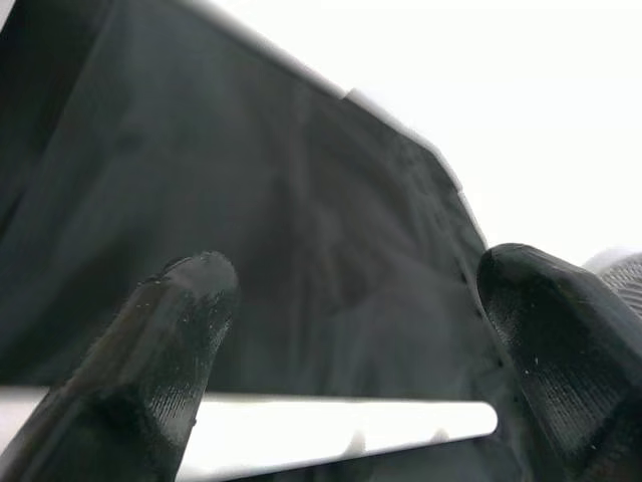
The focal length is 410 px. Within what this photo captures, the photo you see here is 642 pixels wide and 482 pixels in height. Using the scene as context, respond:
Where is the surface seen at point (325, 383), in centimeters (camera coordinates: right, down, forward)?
(0.0, 7.8, 22.7)

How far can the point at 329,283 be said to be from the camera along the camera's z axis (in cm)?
29.4

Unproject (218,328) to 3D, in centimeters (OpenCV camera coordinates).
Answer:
(-2.3, 1.9, 8.8)

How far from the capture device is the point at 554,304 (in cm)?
7.1

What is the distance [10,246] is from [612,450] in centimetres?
20.3

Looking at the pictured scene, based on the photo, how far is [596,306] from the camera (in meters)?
0.065

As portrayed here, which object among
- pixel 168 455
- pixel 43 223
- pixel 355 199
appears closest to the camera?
pixel 168 455

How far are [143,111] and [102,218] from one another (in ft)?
0.324

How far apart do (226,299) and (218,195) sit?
0.189 meters

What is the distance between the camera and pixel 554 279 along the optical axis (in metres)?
0.073

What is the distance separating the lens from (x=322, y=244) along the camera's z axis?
1.042 ft

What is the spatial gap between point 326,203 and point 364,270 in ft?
0.227

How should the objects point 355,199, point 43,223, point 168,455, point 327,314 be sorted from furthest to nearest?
1. point 355,199
2. point 327,314
3. point 43,223
4. point 168,455

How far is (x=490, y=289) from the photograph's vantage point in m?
0.094

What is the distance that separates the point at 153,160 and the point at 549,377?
9.36 inches

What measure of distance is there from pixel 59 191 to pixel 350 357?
185mm

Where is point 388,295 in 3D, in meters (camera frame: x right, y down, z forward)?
(0.053, 0.044, 0.339)

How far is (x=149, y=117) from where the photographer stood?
0.871 ft

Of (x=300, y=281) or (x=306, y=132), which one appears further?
(x=306, y=132)

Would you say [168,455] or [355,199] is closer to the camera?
[168,455]

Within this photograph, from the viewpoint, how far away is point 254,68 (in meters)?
0.418

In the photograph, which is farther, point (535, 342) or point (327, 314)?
point (327, 314)

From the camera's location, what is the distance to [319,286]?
0.935ft
